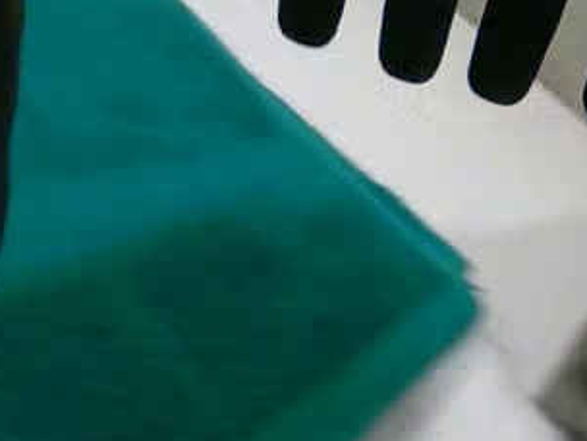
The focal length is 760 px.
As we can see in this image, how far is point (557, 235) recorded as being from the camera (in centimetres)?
38.8

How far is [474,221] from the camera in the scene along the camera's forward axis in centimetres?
34.2

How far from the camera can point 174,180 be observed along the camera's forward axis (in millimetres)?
236

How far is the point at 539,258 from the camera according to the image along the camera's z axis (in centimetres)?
35.4

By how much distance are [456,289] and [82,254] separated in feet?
0.475

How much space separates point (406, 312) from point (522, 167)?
0.712ft

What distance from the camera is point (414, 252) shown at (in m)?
0.279

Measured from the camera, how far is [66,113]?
0.232m

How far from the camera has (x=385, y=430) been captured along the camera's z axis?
212 mm

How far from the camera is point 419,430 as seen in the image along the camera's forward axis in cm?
21.9

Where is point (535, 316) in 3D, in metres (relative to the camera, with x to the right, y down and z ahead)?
(0.100, 0.039, 0.309)

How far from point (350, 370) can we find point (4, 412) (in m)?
0.098

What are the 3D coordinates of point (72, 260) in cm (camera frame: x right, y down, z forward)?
(-5.6, 1.0, 19.2)

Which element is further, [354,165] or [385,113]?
[385,113]

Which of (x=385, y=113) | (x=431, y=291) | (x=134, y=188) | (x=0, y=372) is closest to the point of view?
(x=0, y=372)

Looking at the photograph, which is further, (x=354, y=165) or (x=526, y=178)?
(x=526, y=178)
